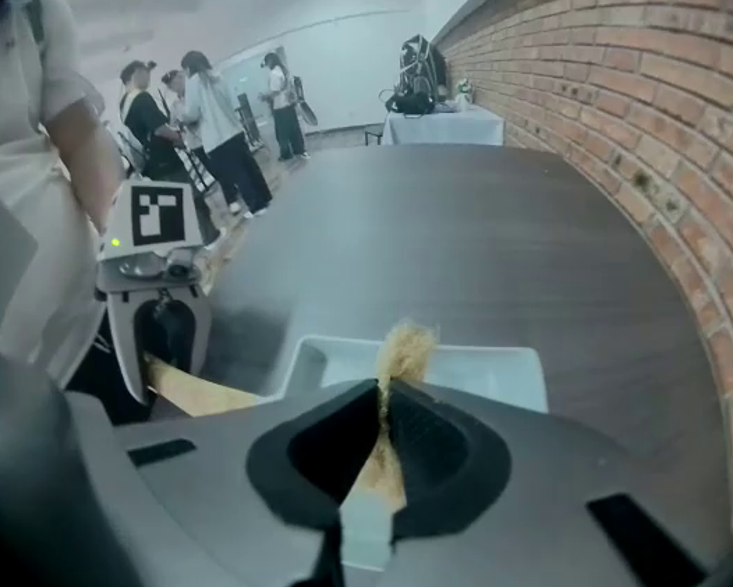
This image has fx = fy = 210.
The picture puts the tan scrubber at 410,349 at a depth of 0.124 meters.
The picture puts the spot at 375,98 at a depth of 2.736 meters.
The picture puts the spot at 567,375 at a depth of 0.148 meters.
